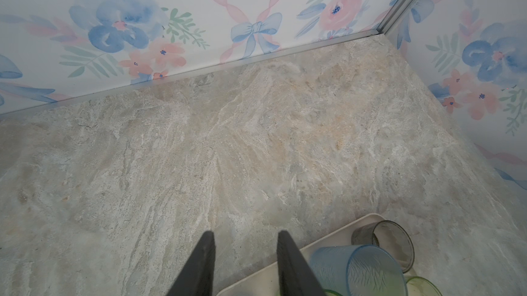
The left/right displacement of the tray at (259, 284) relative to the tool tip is 2.0 centimeters to the right.
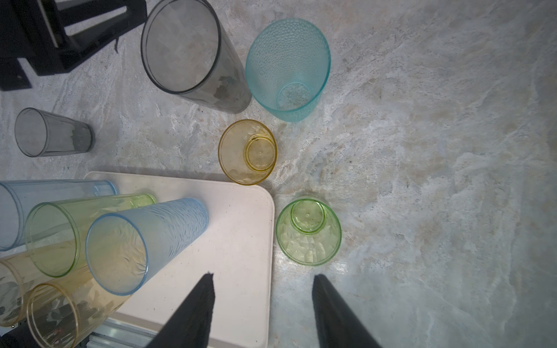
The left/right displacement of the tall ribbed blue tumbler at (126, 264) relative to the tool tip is 17.7 centimeters to the left.
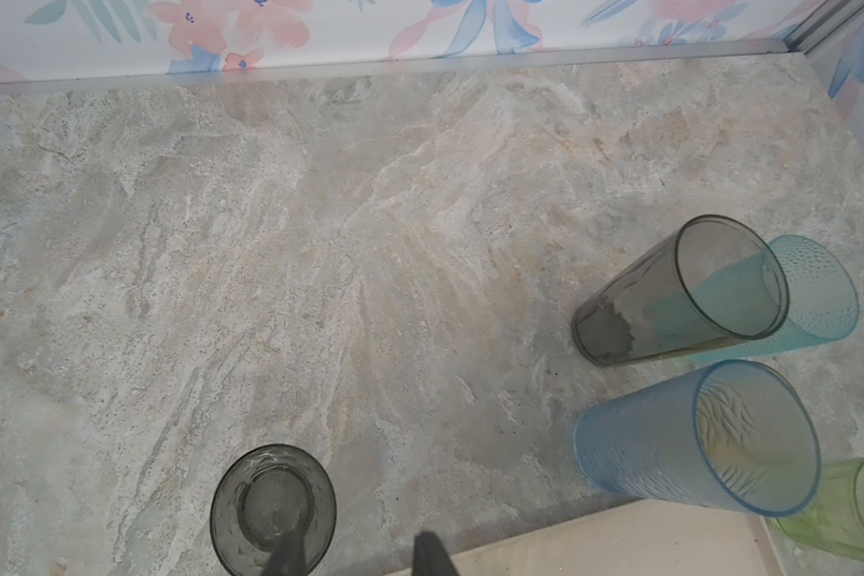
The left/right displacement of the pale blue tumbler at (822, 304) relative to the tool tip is 35.0 centimeters to the right.
